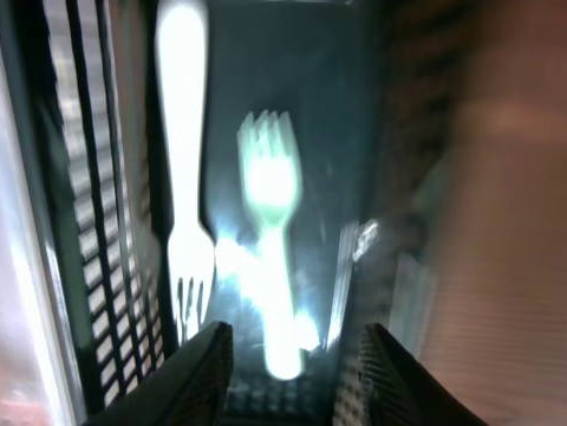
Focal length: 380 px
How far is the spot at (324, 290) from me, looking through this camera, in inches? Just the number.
8.7
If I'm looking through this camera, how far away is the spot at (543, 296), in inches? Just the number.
8.5
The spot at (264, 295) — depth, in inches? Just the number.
8.8
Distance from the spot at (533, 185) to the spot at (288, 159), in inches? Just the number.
5.0
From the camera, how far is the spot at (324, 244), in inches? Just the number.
8.2
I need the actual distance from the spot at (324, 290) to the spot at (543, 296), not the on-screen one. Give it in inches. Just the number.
5.0
